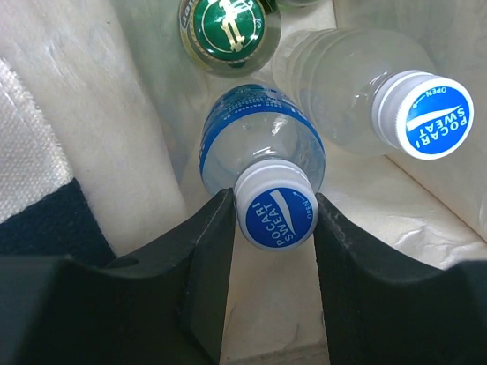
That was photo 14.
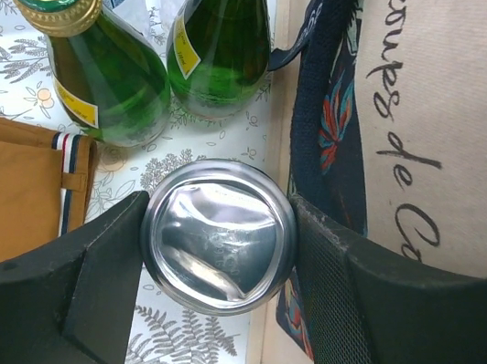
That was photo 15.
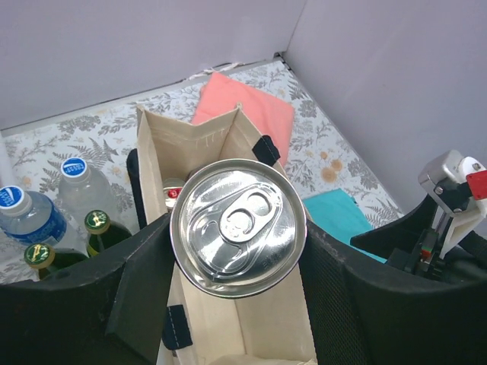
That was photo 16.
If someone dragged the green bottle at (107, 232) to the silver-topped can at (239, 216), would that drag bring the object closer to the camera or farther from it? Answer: Closer
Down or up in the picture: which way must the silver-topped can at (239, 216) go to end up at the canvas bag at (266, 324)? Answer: Down
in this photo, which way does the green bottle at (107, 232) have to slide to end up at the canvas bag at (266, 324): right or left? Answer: Right
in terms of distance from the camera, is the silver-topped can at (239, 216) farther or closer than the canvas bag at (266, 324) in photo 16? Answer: Closer
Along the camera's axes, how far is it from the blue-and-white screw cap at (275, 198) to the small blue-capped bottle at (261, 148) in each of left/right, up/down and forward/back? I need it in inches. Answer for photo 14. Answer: Left by 0.2 in / up by 0.7 in / forward by 1.3 in
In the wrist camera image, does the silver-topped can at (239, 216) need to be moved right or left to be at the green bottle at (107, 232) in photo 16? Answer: Left
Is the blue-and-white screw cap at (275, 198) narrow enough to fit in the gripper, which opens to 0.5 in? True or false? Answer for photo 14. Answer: False
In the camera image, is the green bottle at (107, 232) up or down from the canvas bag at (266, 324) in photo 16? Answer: Up
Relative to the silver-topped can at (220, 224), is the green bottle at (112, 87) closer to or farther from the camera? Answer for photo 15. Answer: Farther
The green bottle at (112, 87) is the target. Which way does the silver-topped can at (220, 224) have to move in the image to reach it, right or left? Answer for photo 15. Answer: Left
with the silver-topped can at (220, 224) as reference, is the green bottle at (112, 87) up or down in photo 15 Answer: Up
